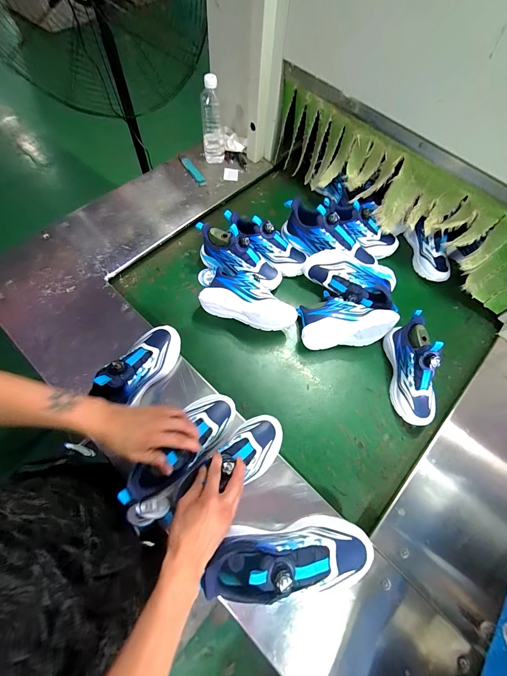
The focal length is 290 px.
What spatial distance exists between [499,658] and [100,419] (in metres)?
0.610

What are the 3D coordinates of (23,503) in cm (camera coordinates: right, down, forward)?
(-27.0, 19.5, 33.9)

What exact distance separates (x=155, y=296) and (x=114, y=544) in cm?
50.4

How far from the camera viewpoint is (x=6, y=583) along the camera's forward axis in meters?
0.259

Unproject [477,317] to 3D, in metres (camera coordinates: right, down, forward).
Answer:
(0.595, -0.055, 0.768)

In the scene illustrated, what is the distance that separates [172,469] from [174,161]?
851 millimetres

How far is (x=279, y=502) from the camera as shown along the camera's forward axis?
0.533 m

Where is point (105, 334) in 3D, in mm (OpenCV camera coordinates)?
(-325, -8, 633)

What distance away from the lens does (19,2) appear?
0.757 meters

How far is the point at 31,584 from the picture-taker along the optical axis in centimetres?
27.7

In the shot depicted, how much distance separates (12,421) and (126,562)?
0.259 m

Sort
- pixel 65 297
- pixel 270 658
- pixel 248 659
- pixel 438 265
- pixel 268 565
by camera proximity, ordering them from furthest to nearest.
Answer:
pixel 248 659 → pixel 438 265 → pixel 65 297 → pixel 270 658 → pixel 268 565

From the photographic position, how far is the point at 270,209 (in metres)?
0.911

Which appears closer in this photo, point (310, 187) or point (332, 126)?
point (332, 126)

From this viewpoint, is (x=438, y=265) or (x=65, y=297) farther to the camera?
(x=438, y=265)

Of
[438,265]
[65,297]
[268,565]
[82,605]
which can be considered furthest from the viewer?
[438,265]

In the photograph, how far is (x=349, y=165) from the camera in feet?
2.445

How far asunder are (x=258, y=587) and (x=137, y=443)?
10.49 inches

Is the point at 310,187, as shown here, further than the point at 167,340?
Yes

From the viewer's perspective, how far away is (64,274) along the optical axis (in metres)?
0.693

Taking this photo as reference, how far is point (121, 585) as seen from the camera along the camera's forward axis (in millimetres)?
395

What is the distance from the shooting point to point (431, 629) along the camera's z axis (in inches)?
24.60

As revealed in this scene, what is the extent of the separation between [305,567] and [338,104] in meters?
0.926
